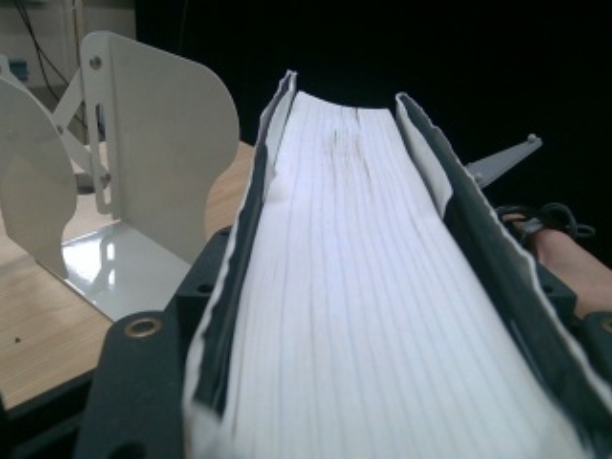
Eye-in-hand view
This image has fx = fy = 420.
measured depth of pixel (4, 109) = 10 in
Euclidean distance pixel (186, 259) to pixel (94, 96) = 6 in
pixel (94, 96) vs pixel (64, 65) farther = pixel (64, 65)
